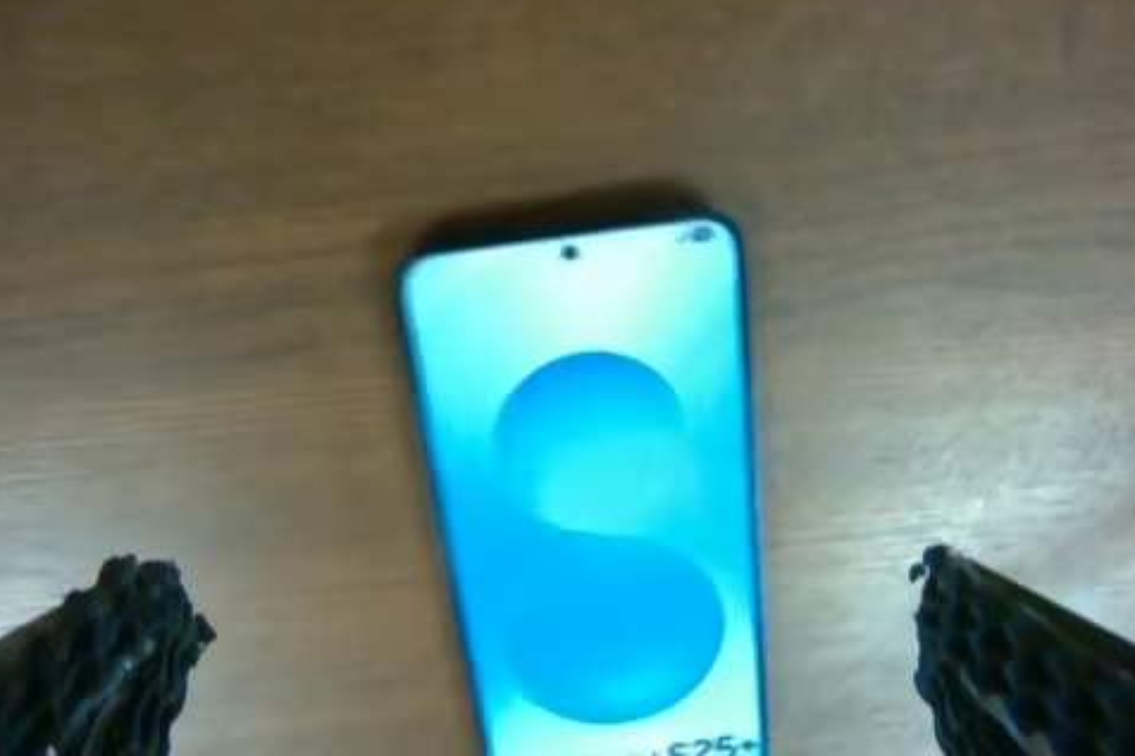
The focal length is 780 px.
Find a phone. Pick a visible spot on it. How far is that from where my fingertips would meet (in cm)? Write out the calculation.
Where the fingertips would meet: at (555, 602), depth ≈ 9.5 cm
Phone: at (578, 325), depth ≈ 17.3 cm
Forward = object depth − fingertip depth = 17.3 − 9.5 = 7.8 cm
Right of the fingertips ≈ 0.4 cm
Down from the fingertips ≈ -3.4 cm
Straight-line distance = √(forward² + right² + down²) = √(7.8² + 0.4² + (-3.4)²) = 8.5 cm
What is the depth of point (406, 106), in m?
0.17
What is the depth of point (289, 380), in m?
0.18
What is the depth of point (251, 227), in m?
0.17
